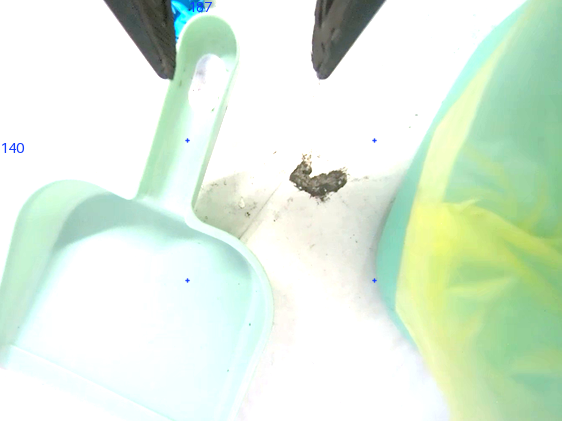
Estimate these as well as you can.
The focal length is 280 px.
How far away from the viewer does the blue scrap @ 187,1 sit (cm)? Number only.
14.4
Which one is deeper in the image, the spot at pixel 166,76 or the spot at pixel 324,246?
spot at pixel 324,246
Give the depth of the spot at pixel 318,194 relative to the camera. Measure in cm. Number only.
16.9
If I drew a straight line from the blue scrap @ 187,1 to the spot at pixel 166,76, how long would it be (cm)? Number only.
8.1
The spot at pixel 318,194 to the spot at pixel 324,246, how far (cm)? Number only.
2.8
